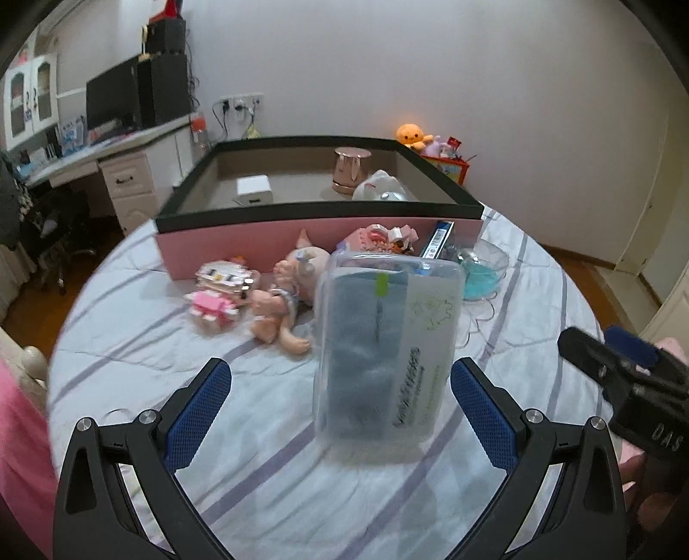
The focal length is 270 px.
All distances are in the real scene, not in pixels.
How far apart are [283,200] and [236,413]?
239 millimetres

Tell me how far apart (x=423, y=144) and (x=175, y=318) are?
123.3cm

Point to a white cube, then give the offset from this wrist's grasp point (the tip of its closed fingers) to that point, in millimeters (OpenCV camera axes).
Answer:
(254,189), offset (-90, -137, 134)

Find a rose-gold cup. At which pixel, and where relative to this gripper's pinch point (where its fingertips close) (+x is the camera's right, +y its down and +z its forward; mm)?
(351, 170), offset (17, -170, 167)

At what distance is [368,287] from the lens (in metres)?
0.100

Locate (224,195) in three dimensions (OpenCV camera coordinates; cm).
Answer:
(-14.5, -11.3, 30.3)

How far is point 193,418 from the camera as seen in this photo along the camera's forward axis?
71 mm

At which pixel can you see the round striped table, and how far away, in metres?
[128, 344], 0.141 metres

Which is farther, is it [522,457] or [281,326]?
[281,326]

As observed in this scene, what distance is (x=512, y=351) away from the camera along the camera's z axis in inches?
6.40

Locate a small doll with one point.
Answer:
(283, 301)

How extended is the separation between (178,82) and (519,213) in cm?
217.6

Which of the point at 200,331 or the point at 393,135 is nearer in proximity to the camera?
the point at 200,331

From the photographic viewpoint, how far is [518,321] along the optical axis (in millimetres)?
184

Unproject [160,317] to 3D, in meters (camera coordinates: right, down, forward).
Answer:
(-0.131, 0.025, 0.163)

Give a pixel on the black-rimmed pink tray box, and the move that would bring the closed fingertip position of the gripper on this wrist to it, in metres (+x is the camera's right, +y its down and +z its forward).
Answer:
[318, 211], offset (-0.013, -0.086, 0.053)

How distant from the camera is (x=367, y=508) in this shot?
0.300ft

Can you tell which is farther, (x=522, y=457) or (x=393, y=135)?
(x=393, y=135)

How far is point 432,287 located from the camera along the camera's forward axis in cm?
10.0

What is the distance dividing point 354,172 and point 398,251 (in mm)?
165

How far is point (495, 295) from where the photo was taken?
20.6 centimetres

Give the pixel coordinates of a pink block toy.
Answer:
(219, 288)

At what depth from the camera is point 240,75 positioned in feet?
3.187
